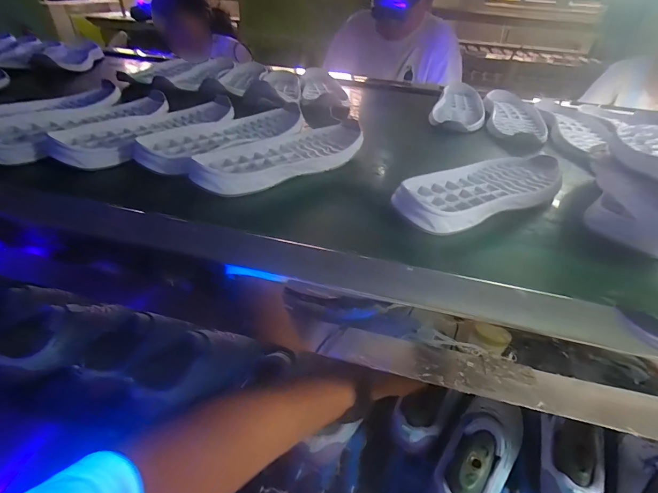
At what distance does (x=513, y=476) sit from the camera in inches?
19.12

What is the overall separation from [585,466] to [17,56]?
139.9 centimetres

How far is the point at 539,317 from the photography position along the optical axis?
0.561 metres

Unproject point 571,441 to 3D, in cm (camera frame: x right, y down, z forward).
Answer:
(31.5, 25.3, 44.6)

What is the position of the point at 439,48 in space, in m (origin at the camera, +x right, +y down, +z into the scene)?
(0.365, -0.653, 1.130)

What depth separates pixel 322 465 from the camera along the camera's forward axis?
18.86 inches

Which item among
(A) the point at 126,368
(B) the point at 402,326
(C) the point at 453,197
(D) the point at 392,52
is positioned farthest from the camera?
(D) the point at 392,52

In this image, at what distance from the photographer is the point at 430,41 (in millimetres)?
1143

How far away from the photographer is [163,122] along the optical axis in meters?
0.495

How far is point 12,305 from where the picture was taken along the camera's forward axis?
635 mm

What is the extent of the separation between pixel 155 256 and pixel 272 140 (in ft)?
2.268

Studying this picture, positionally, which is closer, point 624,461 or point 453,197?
point 453,197

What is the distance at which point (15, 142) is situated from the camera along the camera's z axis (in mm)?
380

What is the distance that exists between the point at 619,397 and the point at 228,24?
1538mm

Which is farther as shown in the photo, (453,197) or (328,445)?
(328,445)

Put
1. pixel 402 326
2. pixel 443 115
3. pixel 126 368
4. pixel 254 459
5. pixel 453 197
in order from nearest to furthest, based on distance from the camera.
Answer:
1. pixel 254 459
2. pixel 453 197
3. pixel 126 368
4. pixel 443 115
5. pixel 402 326

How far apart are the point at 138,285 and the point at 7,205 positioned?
0.399m

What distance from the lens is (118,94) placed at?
557 millimetres

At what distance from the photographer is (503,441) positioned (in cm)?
44.3

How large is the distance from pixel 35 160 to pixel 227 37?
1.088m

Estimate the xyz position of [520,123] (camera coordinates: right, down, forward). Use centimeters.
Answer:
(33.6, -21.7, 60.3)

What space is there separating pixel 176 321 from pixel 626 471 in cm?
70.6
